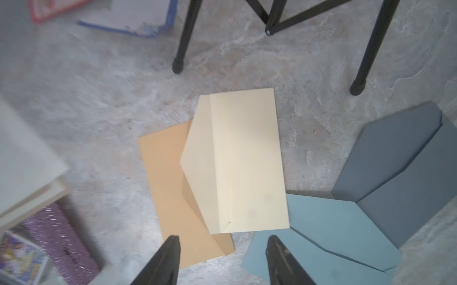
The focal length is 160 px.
Is the cream envelope near (x=230, y=158) sitting left or right of the fingertips? Answer in a sentence.
To reach the cream envelope near (x=230, y=158), the hand has to go right.
Left/right offset of the brown envelope near (x=181, y=222) with respect to the end effector? A rough figure will do. Answer in a sentence.
With respect to the gripper tips, the lateral displacement of the brown envelope near (x=181, y=222) is 0.07 m left.
Compute the depth of the cream envelope near (x=230, y=158) in camera coordinates. A rough figure will do. Answer in a sentence.
The distance from the camera to the cream envelope near (x=230, y=158) is 0.28 m.
